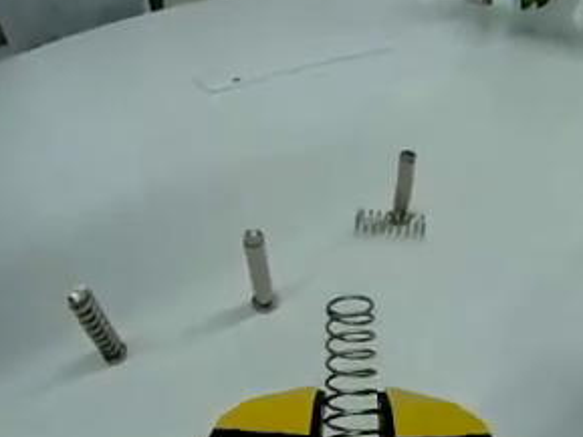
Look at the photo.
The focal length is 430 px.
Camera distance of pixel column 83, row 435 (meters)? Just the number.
0.199
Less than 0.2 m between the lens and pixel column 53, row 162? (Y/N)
N.
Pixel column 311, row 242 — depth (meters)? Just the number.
0.307
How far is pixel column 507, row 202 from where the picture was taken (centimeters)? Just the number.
32.3
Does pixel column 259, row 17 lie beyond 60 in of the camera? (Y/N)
N.
